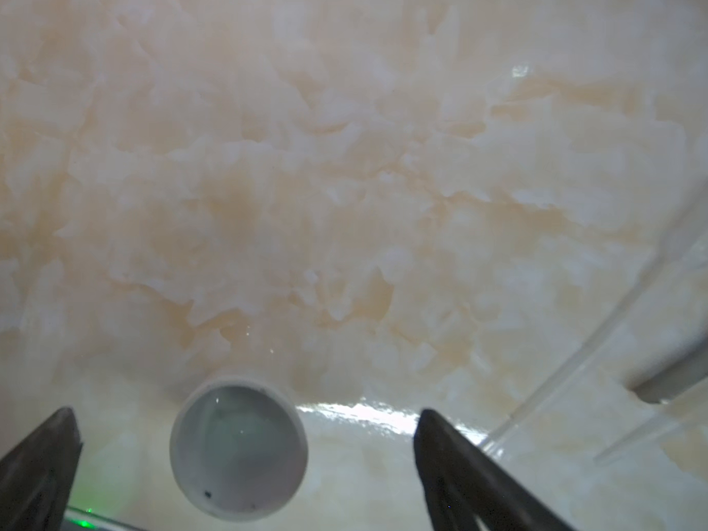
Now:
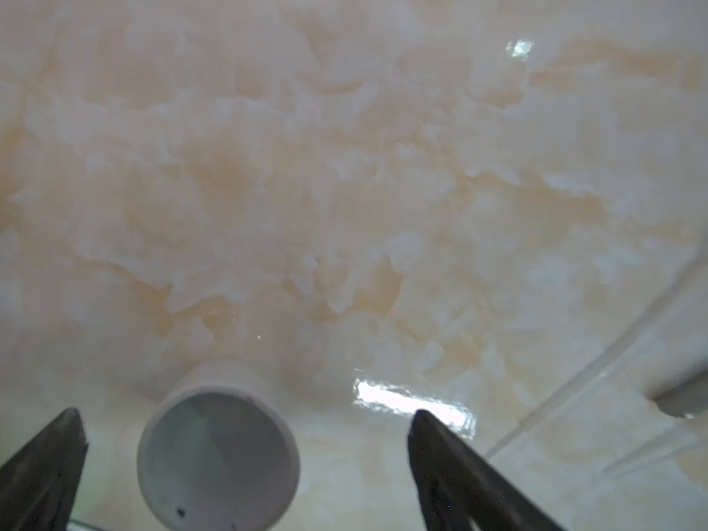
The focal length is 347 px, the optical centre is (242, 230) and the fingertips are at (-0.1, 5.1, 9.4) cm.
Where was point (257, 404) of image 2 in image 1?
[270, 395]
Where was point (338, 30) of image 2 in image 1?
[324, 81]
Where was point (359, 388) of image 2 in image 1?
[361, 389]
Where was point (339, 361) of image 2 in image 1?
[341, 363]
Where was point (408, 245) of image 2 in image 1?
[396, 258]
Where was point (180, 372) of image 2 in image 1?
[202, 377]
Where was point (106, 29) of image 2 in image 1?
[135, 91]
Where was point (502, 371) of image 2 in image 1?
[490, 368]
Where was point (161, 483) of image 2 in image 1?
[189, 469]
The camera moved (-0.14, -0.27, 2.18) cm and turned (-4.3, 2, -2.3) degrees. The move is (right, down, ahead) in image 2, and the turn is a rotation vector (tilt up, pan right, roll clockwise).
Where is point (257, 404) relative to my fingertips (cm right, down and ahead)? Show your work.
Match in image 1: (270, 395)
Lens distortion: small
Corrected for the turn = (270, 395) rotated by (4.3, -2, 2.3) degrees = (251, 365)
Parallax in y = 365 - 404 = -39 px
Pixels from centre = 365 - 230 = 135 px
Depth = (focal length * move down - pixels from centre * move ahead) / parallax = (347 * (-0.27) - 135 * 2.18) / (-39) = (-93.69 - 294.3) / (-39) = -387.99 / (-39) = 9.9 cm
Right of the camera ~ 0.4 cm
Down from the camera ~ 4.7 cm
Offset = (right, down, depth) - fingertips = (0.4, 4.7, 9.9) - (-0.1, 5.1, 9.4) = (0.5, -0.4, 0.5) cm
Between the fingers? maybe
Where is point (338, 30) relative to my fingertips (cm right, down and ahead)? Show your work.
Match in image 1: (324, 81)
Lens distortion: small
Corrected for the turn = (324, 81) rotated by (4.3, -2, 2.3) degrees = (321, 54)
Parallax in y = 54 - 30 = 24 px
Pixels from centre = 54 - 230 = -176 px
Depth = (focal length * move down - pixels from centre * move ahead) / parallax = (347 * (-0.27) - (-176) * 2.18) / 24 = (-93.69 - (-383.68)) / 24 = 289.99 / 24 = 12.1 cm
Right of the camera ~ 3.4 cm
Down from the camera ~ -6.6 cm
Offset = (right, down, depth) - fingertips = (3.4, -6.6, 12.1) - (-0.1, 5.1, 9.4) = (3.5, -11.7, 2.7) cm
Between the fingers? no
